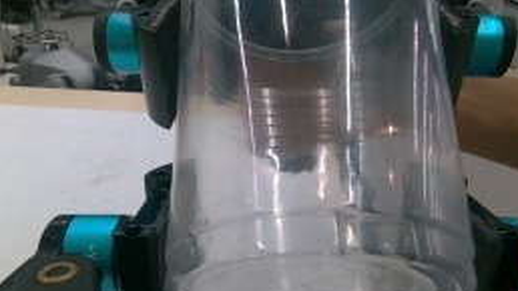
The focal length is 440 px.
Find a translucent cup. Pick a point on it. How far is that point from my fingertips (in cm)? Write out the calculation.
Where the fingertips would meet: pixel (298, 219), depth ≈ 11.4 cm
Translucent cup: pixel (318, 241), depth ≈ 7.1 cm
Forward = object depth - fingertip depth = 7.1 - 11.4 = -4.3 cm
Right of the fingertips ≈ 0.0 cm
Down from the fingertips ≈ 0.1 cm
Distance = sqrt(forward^2 + right^2 + down^2) = sqrt((-4.3)^2 + 0.0^2 + 0.1^2) = 4.3 cm
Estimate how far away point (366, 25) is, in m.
0.081
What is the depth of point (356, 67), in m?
0.079
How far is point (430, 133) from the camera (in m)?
0.080
